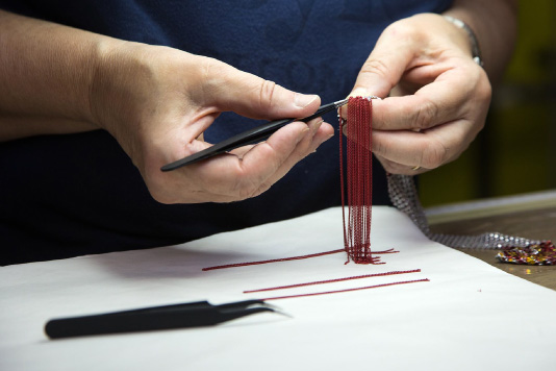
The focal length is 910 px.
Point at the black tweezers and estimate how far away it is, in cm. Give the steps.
Location: (153, 319)
Edge pixels: (45, 329), (278, 311)
Size in the image = √((278 − 45)² + (329 − 311)²) = 234 px
Physical size ≈ 9.9 cm
Depth = focal length × physical size ÷ size in the image = 910 × 9.9 ÷ 234 = 38.5 cm
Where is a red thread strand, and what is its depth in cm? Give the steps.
Location: (292, 257)
Edge pixels: (204, 268), (398, 251)
Size in the image = √((398 − 204)² + (268 − 251)²) = 195 px
Physical size ≈ 10.3 cm
Depth = focal length × physical size ÷ size in the image = 910 × 10.3 ÷ 195 = 48.1 cm
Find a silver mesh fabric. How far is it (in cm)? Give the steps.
Location: (419, 218)
Edge pixels: (388, 192), (538, 242)
Size in the image = √((538 − 388)² + (242 − 192)²) = 158 px
Physical size ≈ 9.5 cm
Depth = focal length × physical size ÷ size in the image = 910 × 9.5 ÷ 158 = 54.7 cm
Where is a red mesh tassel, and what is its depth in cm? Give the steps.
Location: (356, 180)
Edge pixels: (356, 97), (356, 262)
Size in the image = 262 − 97 = 165 px
Physical size ≈ 8.8 cm
Depth = focal length × physical size ÷ size in the image = 910 × 8.8 ÷ 165 = 48.5 cm
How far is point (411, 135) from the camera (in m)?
0.480
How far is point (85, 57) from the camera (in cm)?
46.0
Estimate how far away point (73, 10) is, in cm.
49.0
